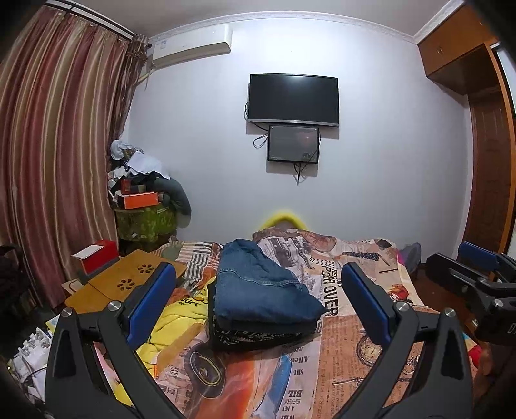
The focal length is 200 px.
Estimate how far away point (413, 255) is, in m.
1.243
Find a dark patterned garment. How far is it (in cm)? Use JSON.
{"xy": [258, 335], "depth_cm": 37.3}
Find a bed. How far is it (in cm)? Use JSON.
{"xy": [355, 348], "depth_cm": 33.0}
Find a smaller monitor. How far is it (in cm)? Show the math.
Position in the image: (293, 144)
Edges: (267, 143), (319, 146)
Apparent size = sqrt((319 - 267)^2 + (146 - 143)^2) = 52 px
Real size ≈ 40.0 cm
Distance from the camera = focal length * real size / apparent size = 200 * 40.0 / 52 = 153.8 cm
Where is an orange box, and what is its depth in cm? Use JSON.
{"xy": [140, 200], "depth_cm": 127.0}
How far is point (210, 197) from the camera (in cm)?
170.7
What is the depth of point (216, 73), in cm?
147.7
